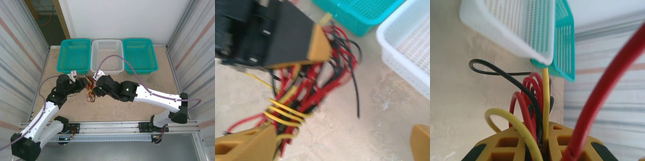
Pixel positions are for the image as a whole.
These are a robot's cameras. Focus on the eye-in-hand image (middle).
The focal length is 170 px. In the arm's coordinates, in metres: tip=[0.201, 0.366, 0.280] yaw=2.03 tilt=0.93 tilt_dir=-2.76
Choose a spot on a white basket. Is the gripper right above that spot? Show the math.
White basket: at (427, 43)
Spot straight below the gripper: (328, 147)
Error right in the image ≈ 0.260 m
Error up in the image ≈ 0.263 m
Image right, in the arm's axes = (cos(yaw), sin(yaw)) = (cos(2.03), sin(2.03)) = (-0.443, 0.896)
Image up, in the arm's axes = (-sin(yaw), cos(yaw)) = (-0.896, -0.443)
Move = error right × image right + error up × image up = 0.260 × (-0.443, 0.896) + 0.263 × (-0.896, -0.443) = (-0.351, 0.116) m
Goal = tip + move = (0.201, 0.366) + (-0.351, 0.116) = (-0.150, 0.482) m
Distance to move = √((-0.351)² + 0.116²) = 0.370 m
Lined up (within 0.02 m)? 0.370 ≥ 0.02, so no
